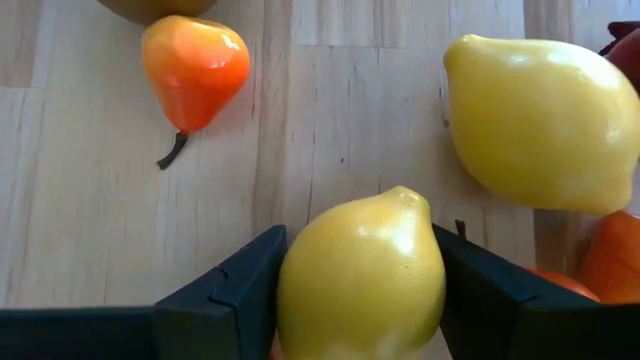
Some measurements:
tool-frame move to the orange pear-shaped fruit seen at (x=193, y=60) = left by 0.047 m / up by 0.055 m / back by 0.002 m
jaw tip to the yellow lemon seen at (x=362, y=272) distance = 0.042 m
